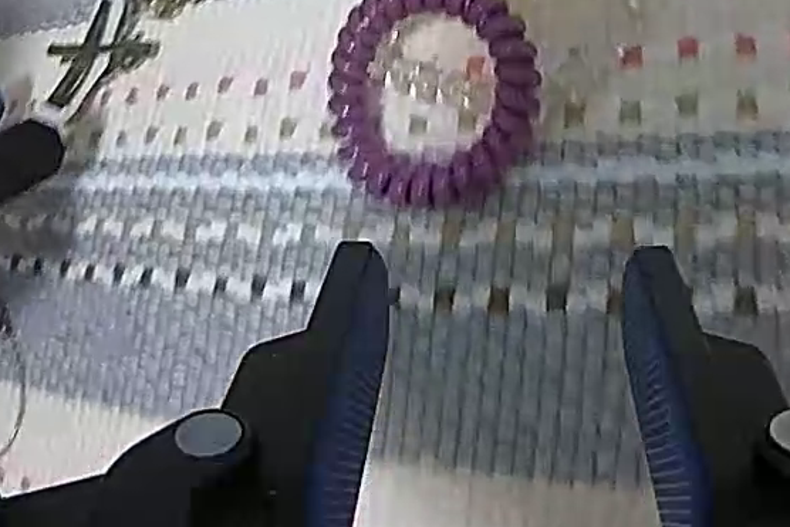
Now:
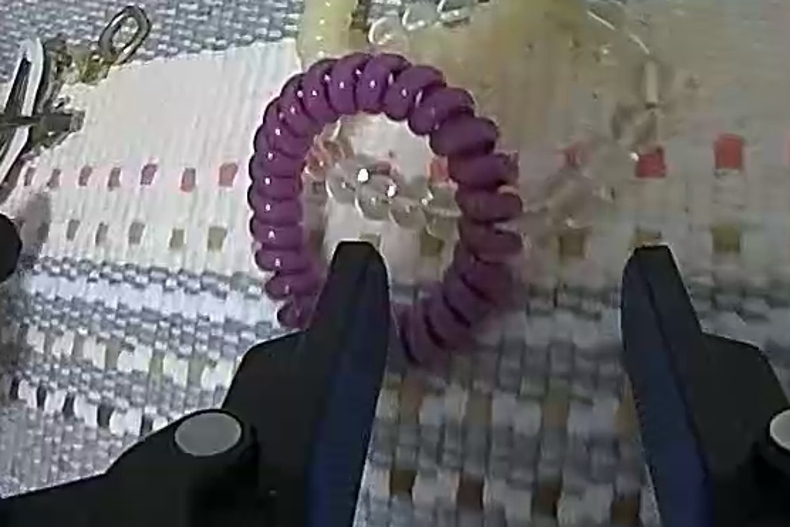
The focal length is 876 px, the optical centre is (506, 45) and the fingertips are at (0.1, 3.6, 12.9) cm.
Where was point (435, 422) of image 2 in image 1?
[471, 247]
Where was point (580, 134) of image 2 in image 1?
[580, 37]
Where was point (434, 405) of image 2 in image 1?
[470, 234]
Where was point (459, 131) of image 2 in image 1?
[498, 23]
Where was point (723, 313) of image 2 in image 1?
[684, 157]
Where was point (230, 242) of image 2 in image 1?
[300, 130]
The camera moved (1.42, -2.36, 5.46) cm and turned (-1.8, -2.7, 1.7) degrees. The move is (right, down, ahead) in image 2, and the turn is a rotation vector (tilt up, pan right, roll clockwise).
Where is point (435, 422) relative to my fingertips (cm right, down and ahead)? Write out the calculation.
In image 1: (471, 247)
Lens distortion: too large to triangulate
Estimated depth: about 13.5 cm
Right of the camera: about -1.2 cm
Down from the camera: about 6.2 cm
From the fingertips = (right, down, depth) - fingertips = (-1.2, 6.2, 13.5) - (0.1, 3.6, 12.9) = (-1.3, 2.6, 0.6) cm
Is that point where the fingertips would close? no
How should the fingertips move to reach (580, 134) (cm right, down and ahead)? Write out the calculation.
In image 1: (580, 37)
Lens distortion: small
With the camera's turn undone = (580, 37) rotated by (1.8, 2.7, -1.7) degrees = (621, 7)
Shift in y = 7 - 134 = -127 px
Pixels from centre = 7 - 45 = -38 px
Depth = (focal length * move down - pixels from centre * move ahead) / shift = (876 * (-2.36) - (-38) * 5.46) / (-127) = (-2067.36 - (-207.48)) / (-127) = -1859.88 / (-127) = 14.6 cm
Right of the camera = (x - centre x) * depth / focal length = (580 - 506) * 14.6 / 876 = 1.2 cm
Down from the camera = (y - centre y) * depth / focal length = (134 - 45) * 14.6 / 876 = 1.5 cm
From the fingertips = (right, down, depth) - fingertips = (1.2, 1.5, 14.6) - (0.1, 3.6, 12.9) = (1.1, -2.1, 1.7) cm
Is that point where the fingertips would close? no
